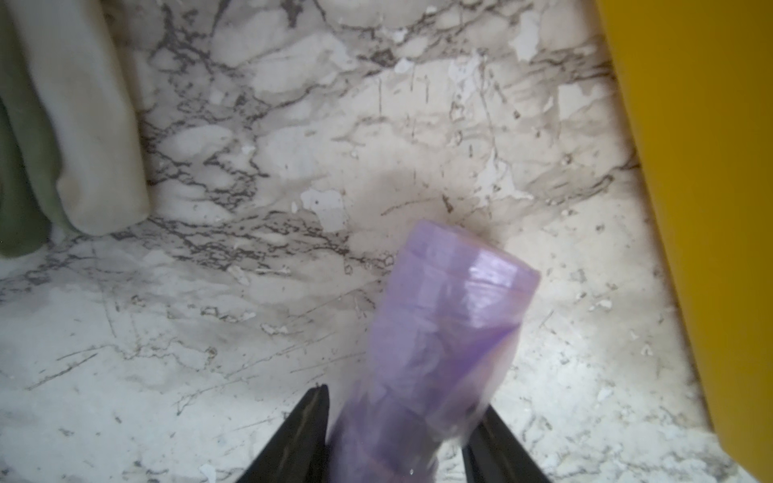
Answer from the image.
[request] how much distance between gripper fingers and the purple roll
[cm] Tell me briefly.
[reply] The purple roll lies roughly 2.9 centimetres from the fingertips.
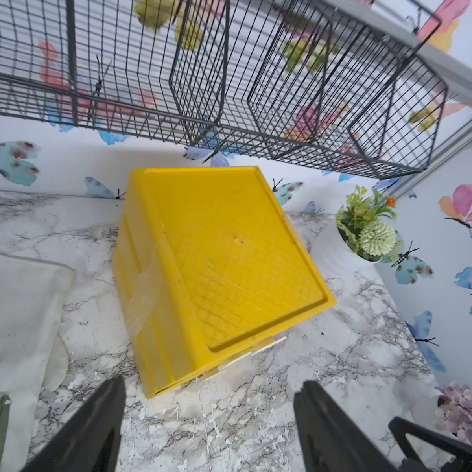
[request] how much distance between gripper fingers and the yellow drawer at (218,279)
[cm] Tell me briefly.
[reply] The yellow drawer lies roughly 16.3 centimetres from the fingertips.
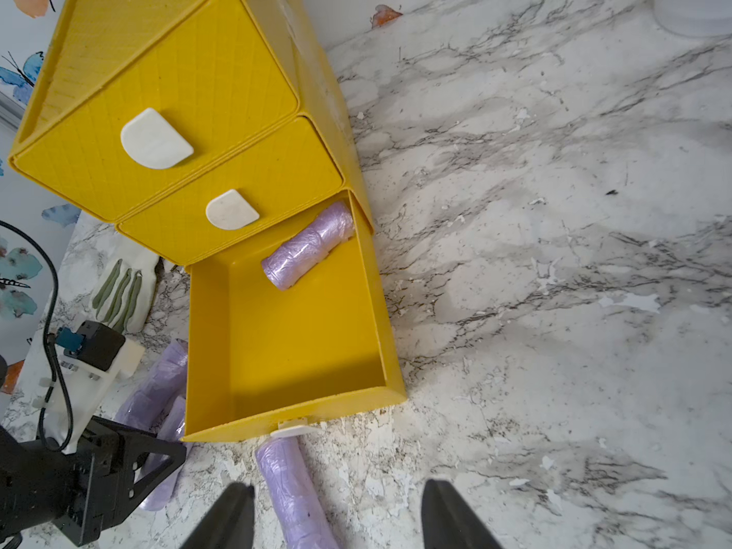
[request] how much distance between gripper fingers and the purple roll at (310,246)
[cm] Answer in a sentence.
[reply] The purple roll at (310,246) lies roughly 26.1 centimetres from the fingertips.
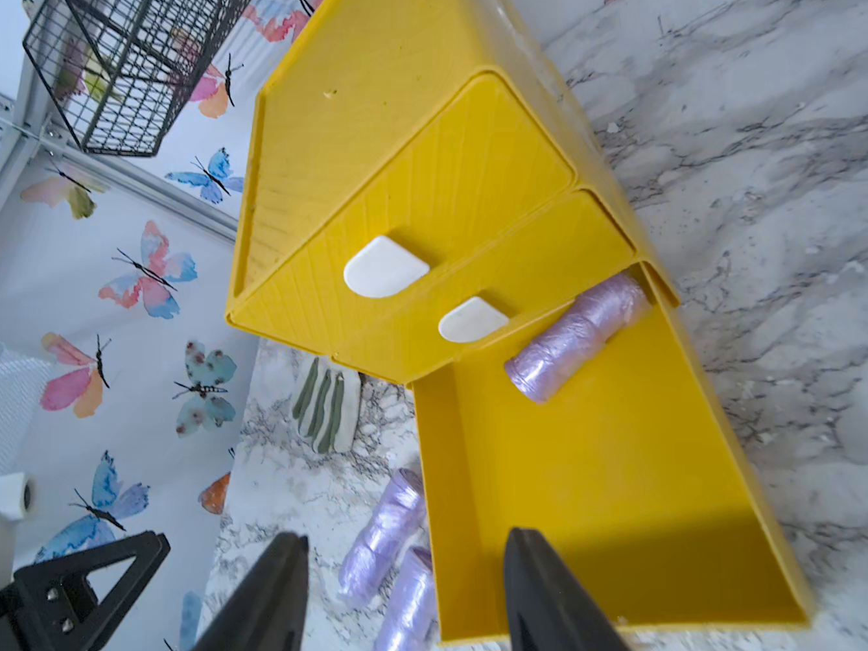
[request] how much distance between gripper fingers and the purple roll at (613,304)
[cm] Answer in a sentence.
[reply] The purple roll at (613,304) lies roughly 23.8 centimetres from the fingertips.
